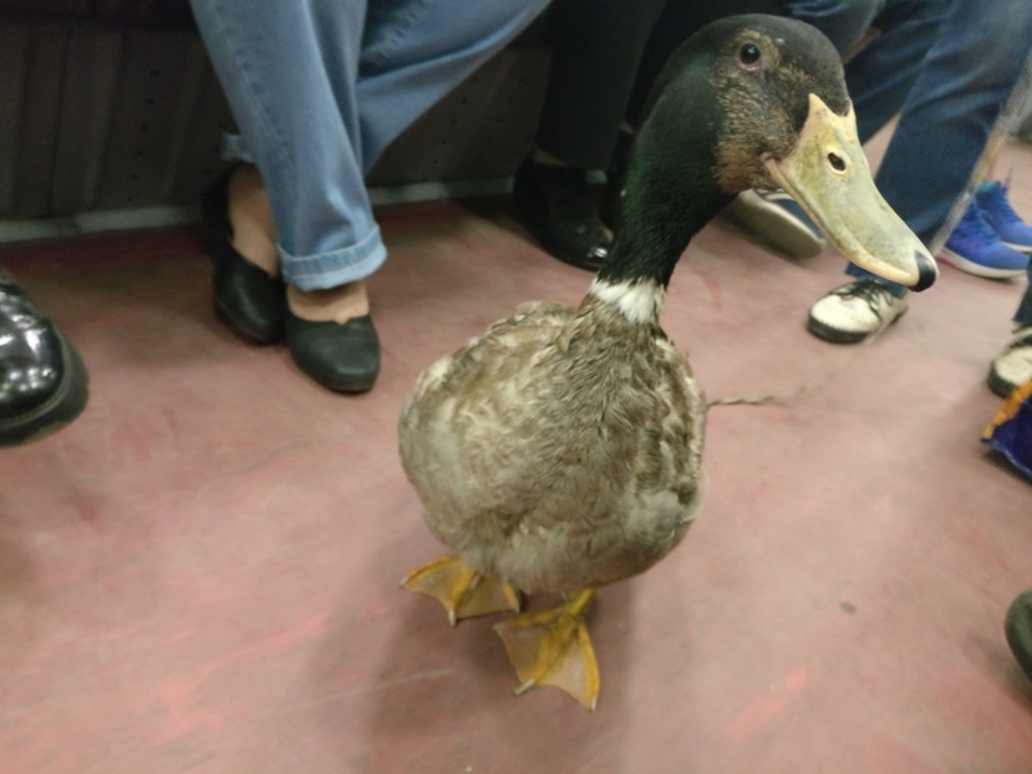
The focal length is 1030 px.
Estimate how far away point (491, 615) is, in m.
0.89
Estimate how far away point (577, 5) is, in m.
1.27
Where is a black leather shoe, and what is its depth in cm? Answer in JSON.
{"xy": [241, 276], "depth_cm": 106.7}
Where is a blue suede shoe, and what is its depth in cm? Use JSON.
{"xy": [982, 249], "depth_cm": 165.4}
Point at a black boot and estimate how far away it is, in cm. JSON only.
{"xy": [560, 213], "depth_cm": 140.1}
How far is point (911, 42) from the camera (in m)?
1.47
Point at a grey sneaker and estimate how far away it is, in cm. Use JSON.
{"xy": [776, 223], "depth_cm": 156.2}
